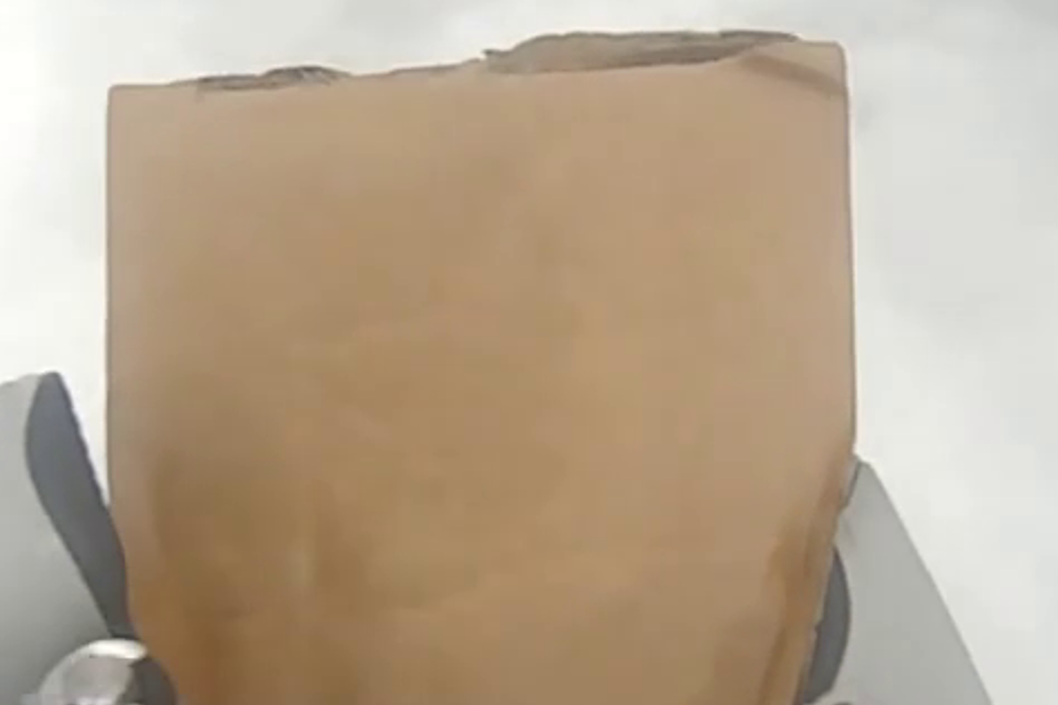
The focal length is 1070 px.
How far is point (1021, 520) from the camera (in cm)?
27.3
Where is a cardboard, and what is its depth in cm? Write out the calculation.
Position in the image: (481, 369)
Endpoints: (106, 428), (851, 428)
Apparent size = 851 - 106 = 745 px
Real size: about 7.6 cm
Distance from the camera = focal length * real size / apparent size = 1070 * 7.6 / 745 = 10.9 cm
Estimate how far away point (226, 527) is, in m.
0.11
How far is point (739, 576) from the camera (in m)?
0.11
